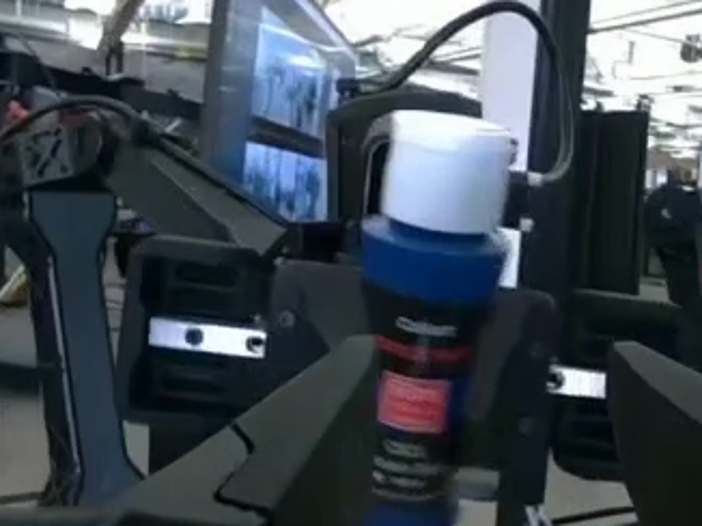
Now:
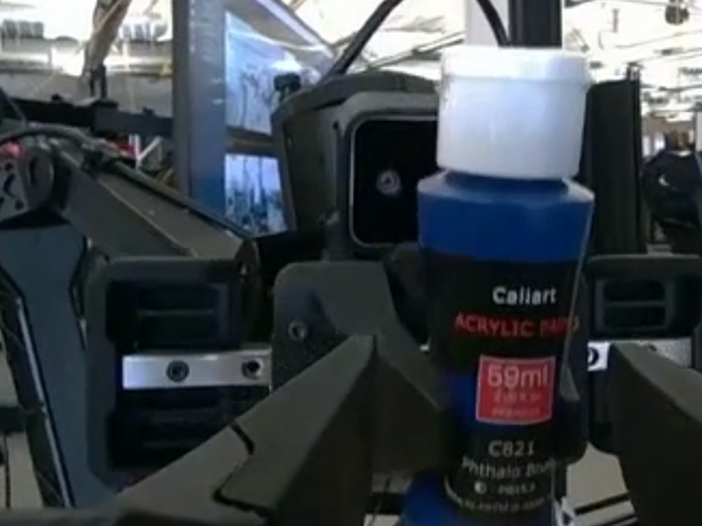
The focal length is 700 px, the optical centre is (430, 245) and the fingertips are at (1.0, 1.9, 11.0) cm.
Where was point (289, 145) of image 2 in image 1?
[343, 144]
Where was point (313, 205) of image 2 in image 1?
[351, 203]
